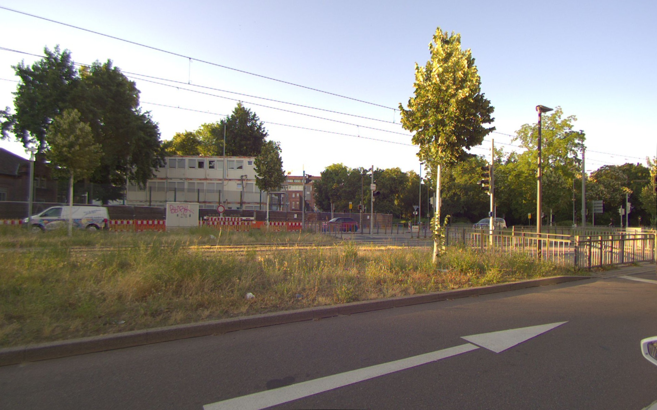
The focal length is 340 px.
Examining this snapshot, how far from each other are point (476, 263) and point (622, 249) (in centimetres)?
558

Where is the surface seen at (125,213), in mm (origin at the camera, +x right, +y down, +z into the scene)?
(-18677, 552, 30642)

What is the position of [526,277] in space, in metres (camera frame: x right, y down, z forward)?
(4.14, 1.43, 7.12)

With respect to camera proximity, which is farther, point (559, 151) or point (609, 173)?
point (609, 173)

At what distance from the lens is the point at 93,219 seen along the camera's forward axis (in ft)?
77.5

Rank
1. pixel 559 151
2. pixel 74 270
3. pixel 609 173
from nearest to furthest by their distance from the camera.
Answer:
pixel 74 270 < pixel 559 151 < pixel 609 173

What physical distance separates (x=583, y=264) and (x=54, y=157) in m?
21.2

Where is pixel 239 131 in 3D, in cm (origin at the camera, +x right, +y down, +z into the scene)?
(-1396, -1106, 5110)

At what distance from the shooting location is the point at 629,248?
10.5m

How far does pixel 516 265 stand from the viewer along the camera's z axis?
8411 mm

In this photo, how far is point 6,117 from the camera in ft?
110

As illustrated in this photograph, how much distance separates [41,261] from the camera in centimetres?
707

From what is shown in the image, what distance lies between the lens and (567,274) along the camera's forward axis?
7877 mm

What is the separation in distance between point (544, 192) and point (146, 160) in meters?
40.8

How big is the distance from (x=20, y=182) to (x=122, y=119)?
2851 cm

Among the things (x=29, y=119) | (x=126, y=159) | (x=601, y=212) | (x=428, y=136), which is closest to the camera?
(x=428, y=136)

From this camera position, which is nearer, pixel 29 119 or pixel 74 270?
pixel 74 270

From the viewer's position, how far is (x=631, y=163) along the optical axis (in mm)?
68780

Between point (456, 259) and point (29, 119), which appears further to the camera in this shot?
point (29, 119)

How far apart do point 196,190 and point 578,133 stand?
6478 cm

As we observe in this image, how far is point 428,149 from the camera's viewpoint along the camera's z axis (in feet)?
30.2

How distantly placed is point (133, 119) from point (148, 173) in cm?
622

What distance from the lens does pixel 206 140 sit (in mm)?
66326
